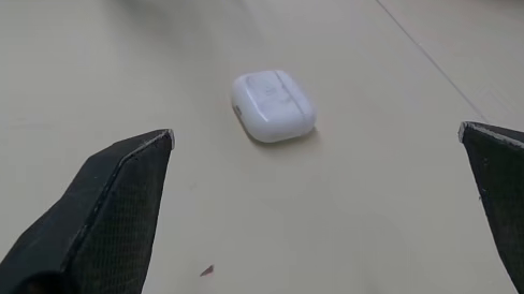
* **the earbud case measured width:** 4 cm
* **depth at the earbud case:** 24 cm
